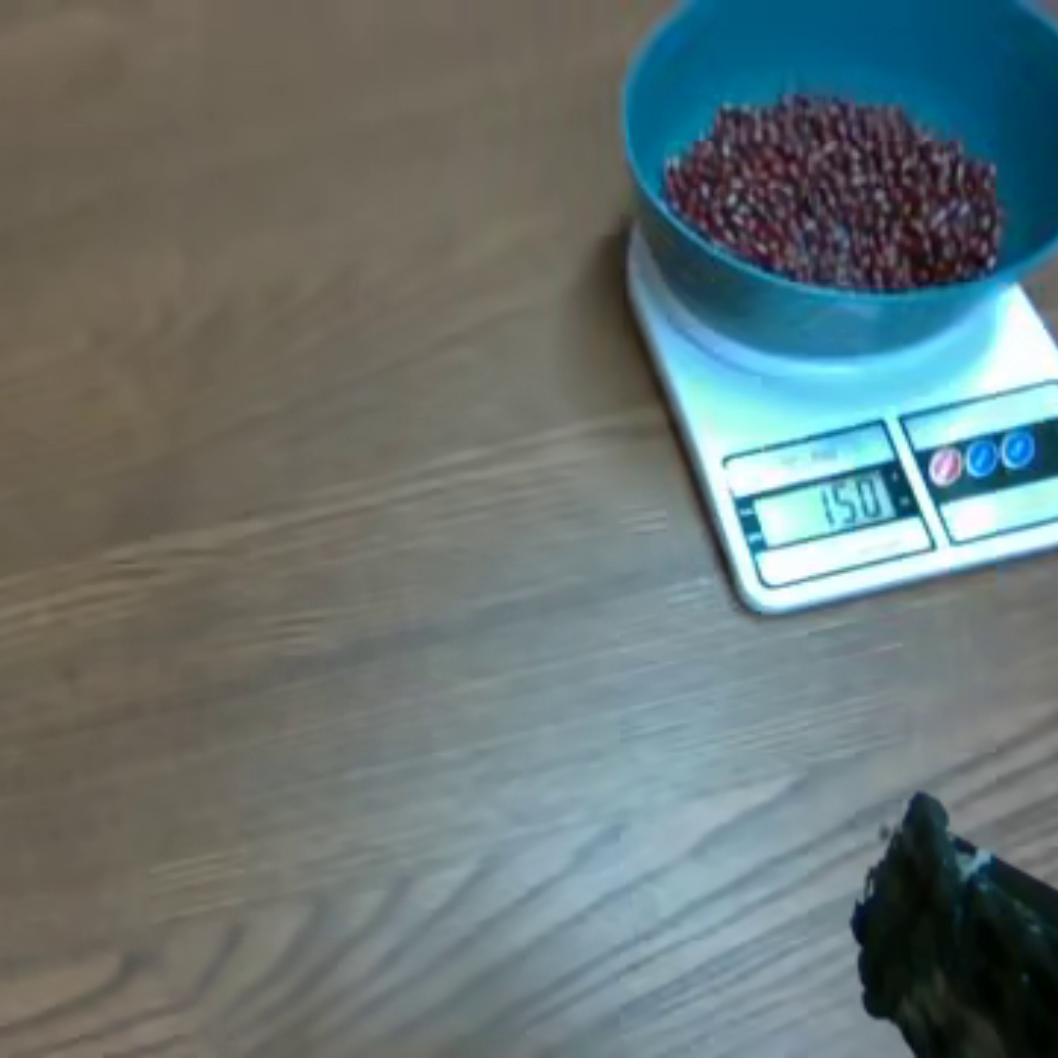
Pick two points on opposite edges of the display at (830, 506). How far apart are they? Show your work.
True size ≈ 5.3 cm
Edge pixels: (758, 525), (889, 492)
Size in pixels = sqrt((889 - 758)^2 + (525 - 492)^2) = 135 px
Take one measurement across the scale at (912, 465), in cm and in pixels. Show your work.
True size ≈ 15.4 cm
Edge pixels: (681, 432), (1053, 341)
Size in pixels = sqrt((1053 - 681)^2 + (432 - 341)^2) = 383 px
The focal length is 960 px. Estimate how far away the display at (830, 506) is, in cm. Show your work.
Depth = focal length * true size / size in pixels = 960 * 5.3 / 135 = 37.7 cm
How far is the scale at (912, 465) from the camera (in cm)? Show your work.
Depth = focal length * true size / size in pixels = 960 * 15.4 / 383 = 38.6 cm
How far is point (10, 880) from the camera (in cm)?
35.4
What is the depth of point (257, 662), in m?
0.38
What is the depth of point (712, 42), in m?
0.38
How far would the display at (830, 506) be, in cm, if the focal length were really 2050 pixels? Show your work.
Depth = focal length * true size / size in pixels = 2050 * 5.3 / 135 = 80.5 cm
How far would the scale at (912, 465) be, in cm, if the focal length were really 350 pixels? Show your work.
Depth = focal length * true size / size in pixels = 350 * 15.4 / 383 = 14.1 cm
